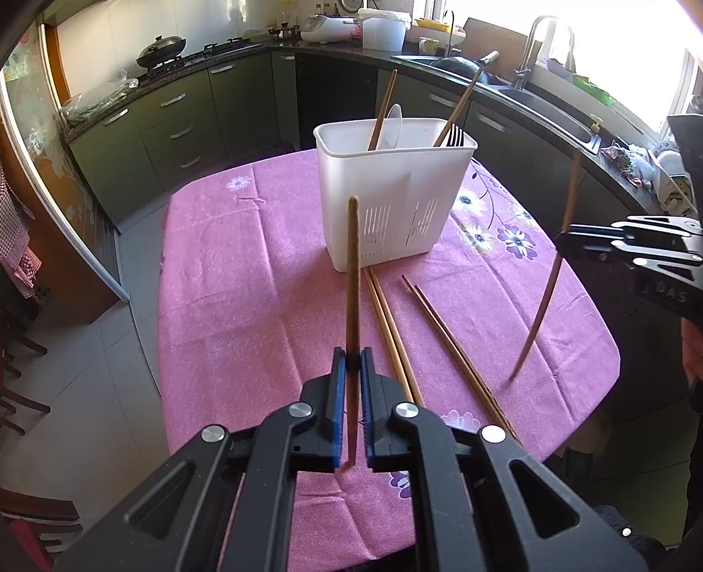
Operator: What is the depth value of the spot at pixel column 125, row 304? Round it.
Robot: Maybe 105 cm.
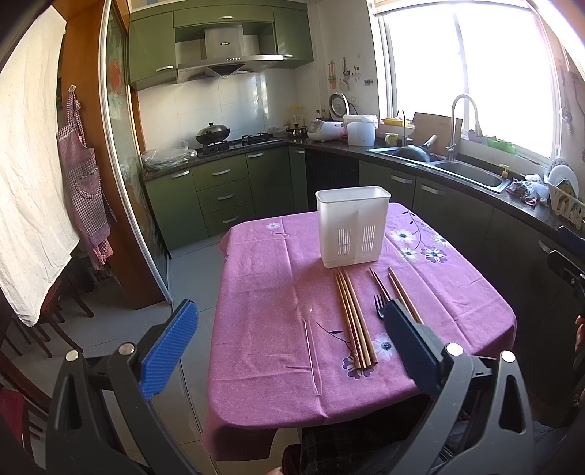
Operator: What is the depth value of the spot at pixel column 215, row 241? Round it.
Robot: Maybe 201 cm.
